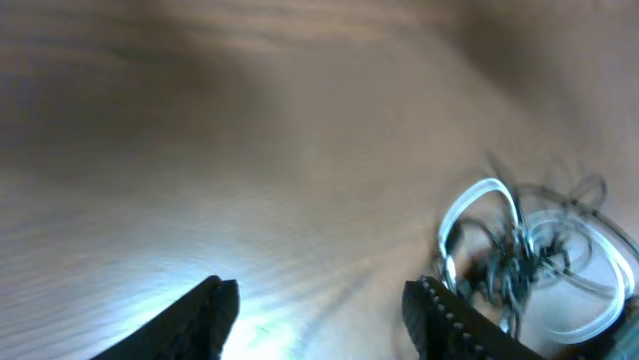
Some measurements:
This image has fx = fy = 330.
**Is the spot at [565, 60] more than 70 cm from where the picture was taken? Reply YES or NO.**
NO

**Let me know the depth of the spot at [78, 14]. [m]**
Somewhere near 0.175 m.

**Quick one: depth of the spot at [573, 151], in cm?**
It's 39.3 cm away.

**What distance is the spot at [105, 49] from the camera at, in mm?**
I'd say 180 mm.

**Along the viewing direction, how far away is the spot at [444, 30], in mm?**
Roughly 301 mm.

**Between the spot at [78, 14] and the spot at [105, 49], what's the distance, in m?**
Close to 0.021 m.

